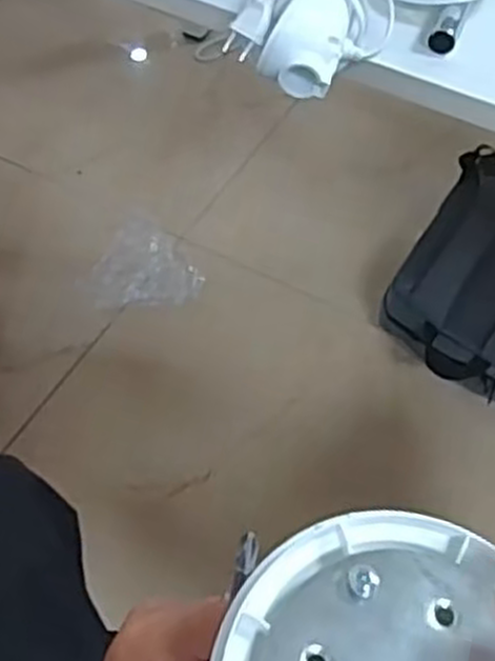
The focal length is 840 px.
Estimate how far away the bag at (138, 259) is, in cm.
155.0
